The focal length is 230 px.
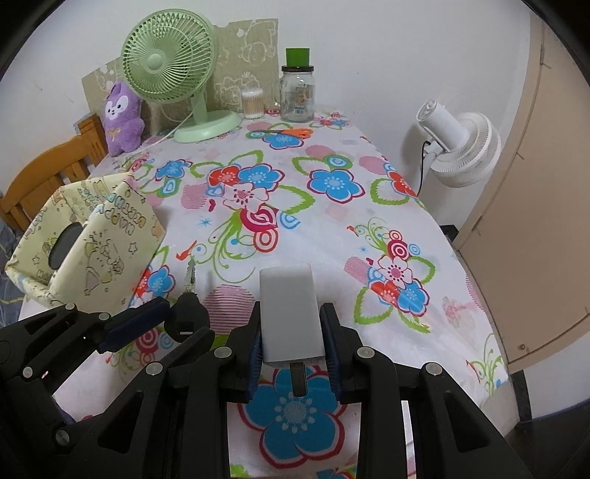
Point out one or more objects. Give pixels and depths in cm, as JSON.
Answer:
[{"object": "white block", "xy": [290, 313], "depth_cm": 9.3}]

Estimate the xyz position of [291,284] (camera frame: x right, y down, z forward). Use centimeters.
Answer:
(-0.1, 1.4, 10.1)

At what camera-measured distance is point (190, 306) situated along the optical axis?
135mm

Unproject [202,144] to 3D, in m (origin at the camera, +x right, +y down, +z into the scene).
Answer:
(-0.188, -0.223, 0.407)

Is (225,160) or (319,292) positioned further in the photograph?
(225,160)

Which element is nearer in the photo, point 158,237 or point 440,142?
point 158,237

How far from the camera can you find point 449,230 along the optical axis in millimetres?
1142

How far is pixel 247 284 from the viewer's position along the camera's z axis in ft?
0.692

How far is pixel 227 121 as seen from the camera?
0.445 metres

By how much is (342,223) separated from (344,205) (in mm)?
33

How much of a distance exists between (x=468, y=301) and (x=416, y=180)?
2.592ft

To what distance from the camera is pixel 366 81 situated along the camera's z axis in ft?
1.645

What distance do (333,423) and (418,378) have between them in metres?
0.108

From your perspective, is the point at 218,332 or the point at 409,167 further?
the point at 409,167

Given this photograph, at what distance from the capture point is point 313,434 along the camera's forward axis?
129mm

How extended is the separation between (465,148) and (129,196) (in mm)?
748

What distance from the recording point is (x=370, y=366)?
0.069 meters

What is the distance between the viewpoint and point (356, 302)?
0.197 m
